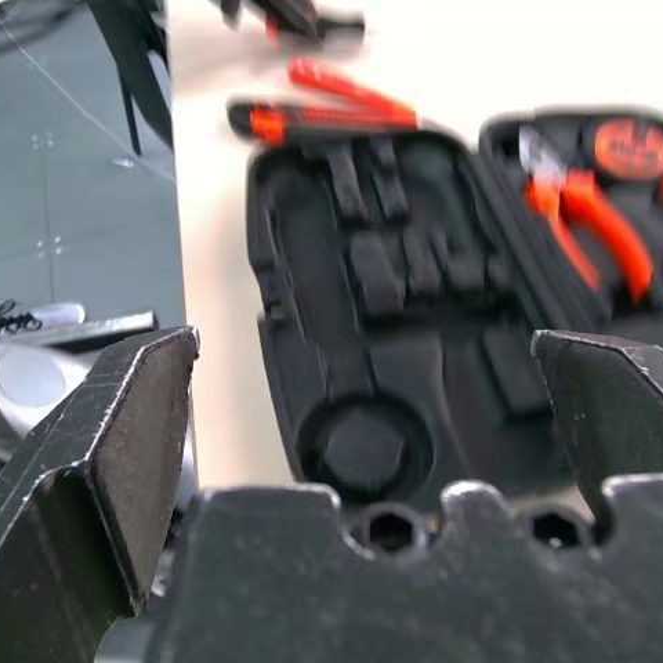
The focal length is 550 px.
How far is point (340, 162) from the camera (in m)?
0.350
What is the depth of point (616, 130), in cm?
36.2
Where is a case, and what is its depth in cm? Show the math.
Location: (409, 270)
Edges: (262, 336), (621, 290)
Span in pixels = sqrt((621 - 262)**2 + (336 - 290)**2) = 362 px
Actual span ~ 19.3 cm
Depth = focal length * actual span / span in pixels = 550 * 19.3 / 362 = 29.3 cm
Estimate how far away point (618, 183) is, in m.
0.335
